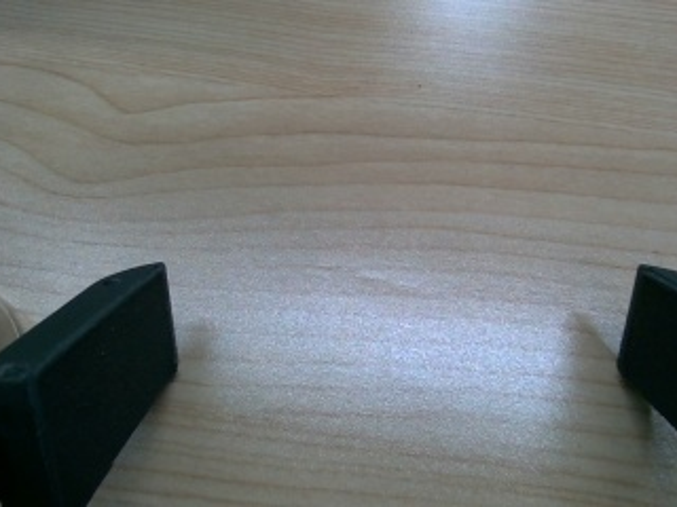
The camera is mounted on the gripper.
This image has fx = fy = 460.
Operator: Quick check: how far is the surface at column 280, row 243 from the surface at column 604, row 423?
a. 8 cm
b. 4 cm
Robot: a.
Operator: I want to know how far the surface at column 409, row 170 is from the camera.
a. 12 cm
b. 4 cm
c. 7 cm
d. 2 cm
Robot: a.
Operator: Would you say the surface at column 470, row 461 or the surface at column 280, row 243 is farther from the camera?
a. the surface at column 280, row 243
b. the surface at column 470, row 461
Robot: a.
Operator: Work out how far the surface at column 280, row 345 is from the camera's viewpoint.
a. 20 cm
b. 5 cm
c. 39 cm
d. 10 cm
Robot: d.
Operator: Can you tell if the surface at column 604, row 423 is more than 5.4 cm away from the camera?
a. No
b. Yes
Robot: b.
Operator: distance from camera to the surface at column 373, row 123?
a. 26 cm
b. 13 cm
Robot: b.
Operator: Find the depth of the surface at column 574, row 282.
a. 3 cm
b. 10 cm
c. 7 cm
d. 4 cm
Robot: b.
